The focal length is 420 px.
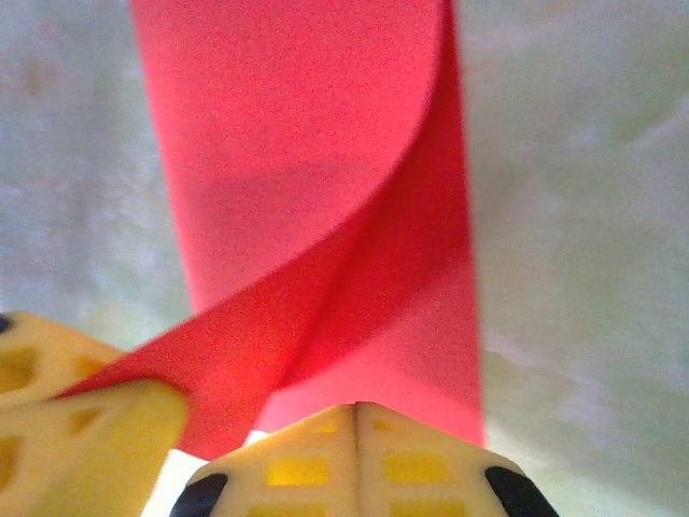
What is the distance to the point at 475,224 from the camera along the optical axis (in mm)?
87

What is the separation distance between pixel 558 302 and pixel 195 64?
4.49 inches

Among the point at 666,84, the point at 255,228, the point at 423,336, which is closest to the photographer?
the point at 666,84

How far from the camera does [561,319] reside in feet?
0.27

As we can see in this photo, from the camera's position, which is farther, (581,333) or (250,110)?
(250,110)

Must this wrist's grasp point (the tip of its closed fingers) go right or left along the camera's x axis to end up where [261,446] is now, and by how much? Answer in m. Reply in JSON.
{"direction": "left", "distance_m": 0.017}

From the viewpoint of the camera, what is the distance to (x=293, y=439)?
7.4 cm

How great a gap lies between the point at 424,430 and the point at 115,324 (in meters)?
0.17

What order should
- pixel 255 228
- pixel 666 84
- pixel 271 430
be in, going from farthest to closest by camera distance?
pixel 271 430 > pixel 255 228 > pixel 666 84

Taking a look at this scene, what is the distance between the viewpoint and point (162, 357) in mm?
85

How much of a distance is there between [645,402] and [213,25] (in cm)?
13.3

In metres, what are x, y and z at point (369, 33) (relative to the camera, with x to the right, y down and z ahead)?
(0.005, -0.048, 0.089)

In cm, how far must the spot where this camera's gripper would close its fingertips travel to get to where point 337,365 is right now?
2.8

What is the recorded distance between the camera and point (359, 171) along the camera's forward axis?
0.325 ft

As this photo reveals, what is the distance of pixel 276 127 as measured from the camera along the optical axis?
11.0 centimetres

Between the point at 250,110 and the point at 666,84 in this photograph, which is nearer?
the point at 666,84

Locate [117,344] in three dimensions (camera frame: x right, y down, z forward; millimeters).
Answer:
(-111, 41, 200)

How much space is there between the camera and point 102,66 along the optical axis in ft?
0.48

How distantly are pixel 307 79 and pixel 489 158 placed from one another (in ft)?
0.16

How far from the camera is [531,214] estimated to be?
8.0 cm

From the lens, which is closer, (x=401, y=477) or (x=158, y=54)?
(x=401, y=477)

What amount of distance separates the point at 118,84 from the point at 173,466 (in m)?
0.17

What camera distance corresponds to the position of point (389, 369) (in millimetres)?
109

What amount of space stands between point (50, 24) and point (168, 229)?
0.09 metres

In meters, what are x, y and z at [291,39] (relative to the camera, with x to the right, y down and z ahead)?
(-0.014, -0.053, 0.100)

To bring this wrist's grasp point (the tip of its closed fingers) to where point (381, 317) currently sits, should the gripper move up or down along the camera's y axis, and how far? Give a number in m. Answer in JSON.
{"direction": "up", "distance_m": 0.022}

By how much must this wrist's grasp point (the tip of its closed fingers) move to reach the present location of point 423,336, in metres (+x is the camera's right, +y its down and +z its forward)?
(0.017, -0.018, 0.008)
